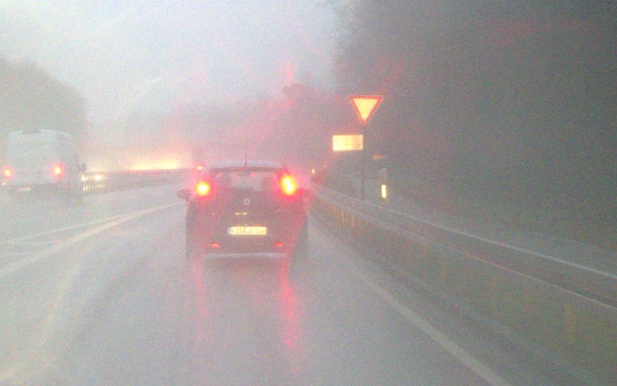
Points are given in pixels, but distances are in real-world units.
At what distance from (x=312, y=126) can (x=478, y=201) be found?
418 cm

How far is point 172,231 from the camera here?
27.0 m

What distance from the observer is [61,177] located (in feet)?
238

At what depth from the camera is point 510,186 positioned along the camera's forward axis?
48.0 meters

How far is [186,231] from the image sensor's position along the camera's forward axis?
2704cm

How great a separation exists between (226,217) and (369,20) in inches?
849

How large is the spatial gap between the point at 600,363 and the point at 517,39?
3352 cm

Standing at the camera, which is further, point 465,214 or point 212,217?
point 465,214

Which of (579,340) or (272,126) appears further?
(272,126)

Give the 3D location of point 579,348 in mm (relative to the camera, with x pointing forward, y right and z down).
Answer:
(16126, 2081, 1189)

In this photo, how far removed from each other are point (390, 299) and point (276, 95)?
213 inches

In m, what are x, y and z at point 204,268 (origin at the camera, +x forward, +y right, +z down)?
(26.97, -1.34, 0.98)

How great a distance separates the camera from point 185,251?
88.5 ft

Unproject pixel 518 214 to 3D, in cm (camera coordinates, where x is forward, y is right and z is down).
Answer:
(5016, 502, 53)

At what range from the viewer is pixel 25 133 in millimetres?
72525

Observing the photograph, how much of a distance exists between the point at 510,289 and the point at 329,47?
29.2 m

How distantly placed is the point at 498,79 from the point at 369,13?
10.9 feet

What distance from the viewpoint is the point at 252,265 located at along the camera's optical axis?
88.8ft

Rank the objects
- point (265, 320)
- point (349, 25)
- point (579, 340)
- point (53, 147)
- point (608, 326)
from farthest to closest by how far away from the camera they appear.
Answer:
1. point (53, 147)
2. point (349, 25)
3. point (265, 320)
4. point (608, 326)
5. point (579, 340)

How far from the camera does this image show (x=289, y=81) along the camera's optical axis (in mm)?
48222

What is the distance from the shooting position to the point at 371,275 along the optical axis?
48.2 metres

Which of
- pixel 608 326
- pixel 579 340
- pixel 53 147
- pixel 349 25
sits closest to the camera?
pixel 579 340

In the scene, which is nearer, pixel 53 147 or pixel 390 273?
pixel 390 273
